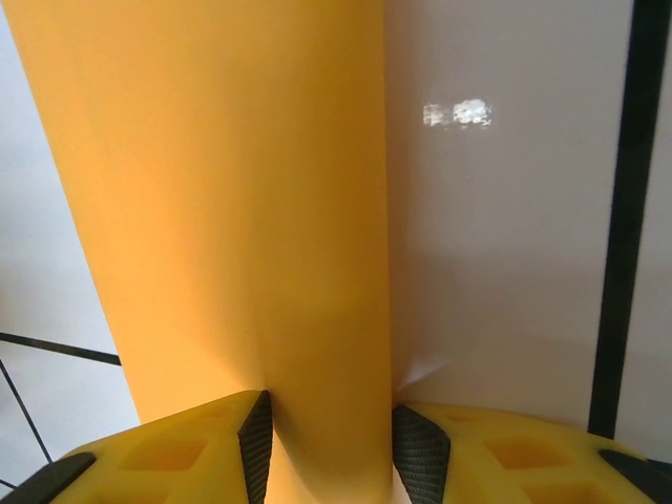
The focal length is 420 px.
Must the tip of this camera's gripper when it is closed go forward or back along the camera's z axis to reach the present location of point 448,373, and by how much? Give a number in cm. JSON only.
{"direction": "back", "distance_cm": 2.2}

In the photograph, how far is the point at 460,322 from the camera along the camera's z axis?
0.216ft

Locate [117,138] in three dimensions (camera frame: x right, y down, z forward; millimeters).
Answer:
(-41, -22, 77)

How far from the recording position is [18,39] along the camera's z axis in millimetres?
78

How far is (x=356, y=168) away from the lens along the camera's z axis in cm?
6.1

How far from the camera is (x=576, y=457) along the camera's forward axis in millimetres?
61

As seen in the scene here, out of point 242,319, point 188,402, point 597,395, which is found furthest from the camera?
point 188,402

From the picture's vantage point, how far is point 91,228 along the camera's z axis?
0.092 metres

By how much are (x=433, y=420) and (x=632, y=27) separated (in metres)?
0.064

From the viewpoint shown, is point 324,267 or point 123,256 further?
point 123,256

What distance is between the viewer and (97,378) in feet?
0.408

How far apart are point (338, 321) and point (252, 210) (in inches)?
0.95

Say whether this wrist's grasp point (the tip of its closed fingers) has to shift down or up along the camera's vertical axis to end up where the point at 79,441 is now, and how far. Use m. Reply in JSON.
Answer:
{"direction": "down", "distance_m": 0.034}

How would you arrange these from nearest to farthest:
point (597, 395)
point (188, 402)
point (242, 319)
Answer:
point (597, 395), point (242, 319), point (188, 402)

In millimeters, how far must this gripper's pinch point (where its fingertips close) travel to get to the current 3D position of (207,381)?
33

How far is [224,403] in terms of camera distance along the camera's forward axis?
82 millimetres

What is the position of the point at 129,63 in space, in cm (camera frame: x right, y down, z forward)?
(-3.5, -3.2, 6.9)

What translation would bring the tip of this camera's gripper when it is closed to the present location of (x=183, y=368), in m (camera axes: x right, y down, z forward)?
(-0.039, -0.008, 0.006)

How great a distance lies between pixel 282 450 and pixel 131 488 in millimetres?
43

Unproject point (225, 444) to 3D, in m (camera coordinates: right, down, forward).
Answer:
(-0.018, 0.030, 0.066)

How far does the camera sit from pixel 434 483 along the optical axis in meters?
0.073

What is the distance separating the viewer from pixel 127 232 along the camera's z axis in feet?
0.287

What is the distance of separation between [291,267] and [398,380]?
0.096ft

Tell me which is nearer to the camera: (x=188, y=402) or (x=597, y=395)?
(x=597, y=395)

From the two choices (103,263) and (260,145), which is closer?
(260,145)
